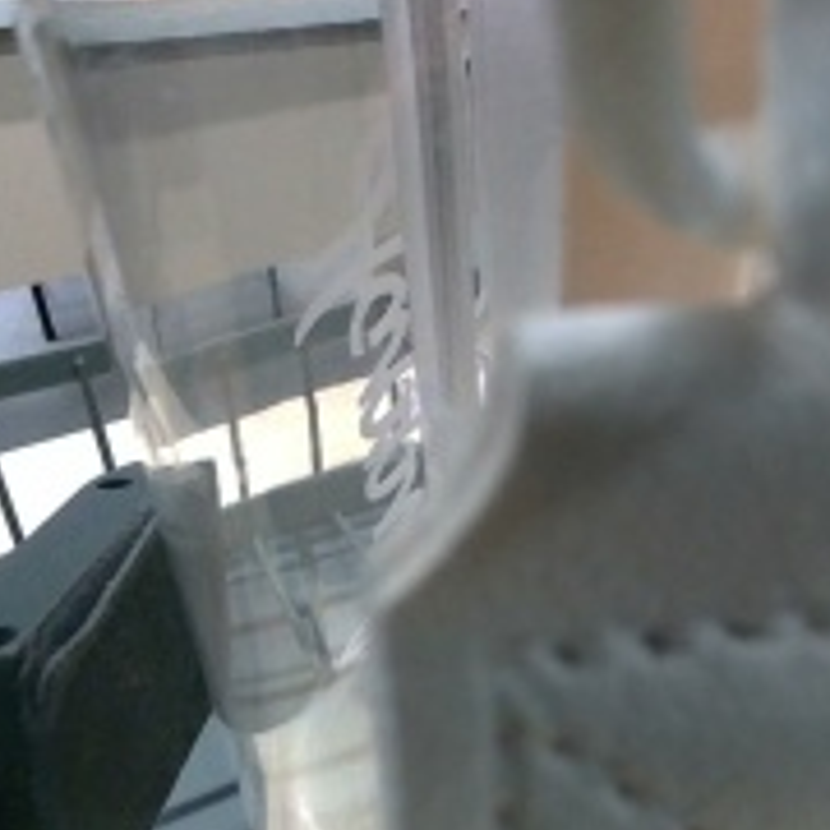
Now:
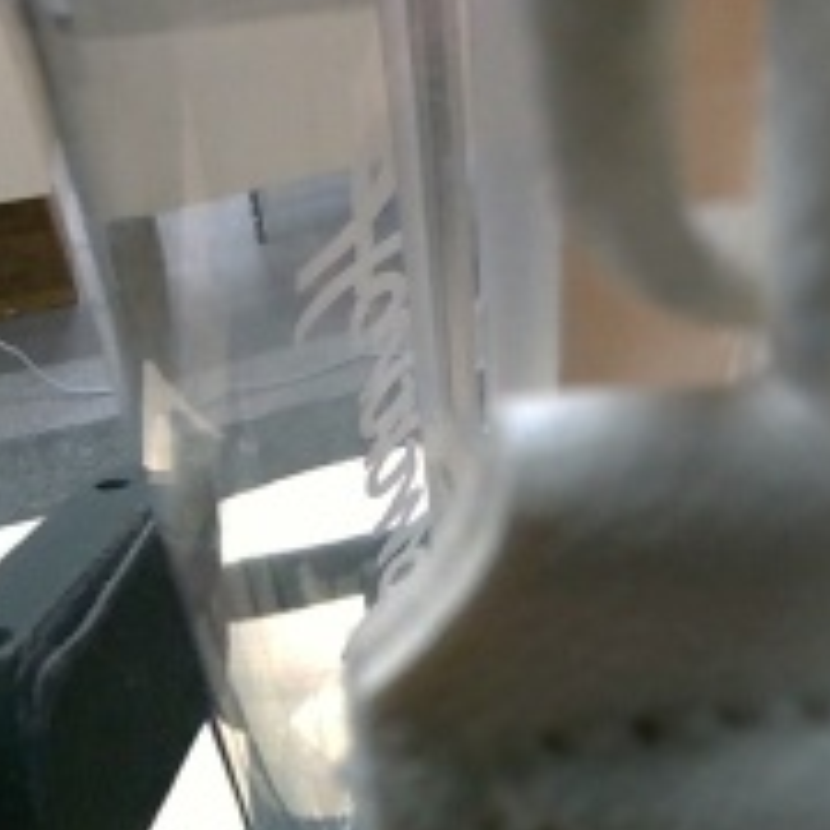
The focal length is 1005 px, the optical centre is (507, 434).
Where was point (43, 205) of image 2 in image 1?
out of view
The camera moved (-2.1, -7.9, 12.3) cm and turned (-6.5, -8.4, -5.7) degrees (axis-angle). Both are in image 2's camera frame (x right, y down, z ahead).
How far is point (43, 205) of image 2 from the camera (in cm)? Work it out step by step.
Same point in image 1: out of view, so can't triangulate
Depth by eye ~ 162.0 cm
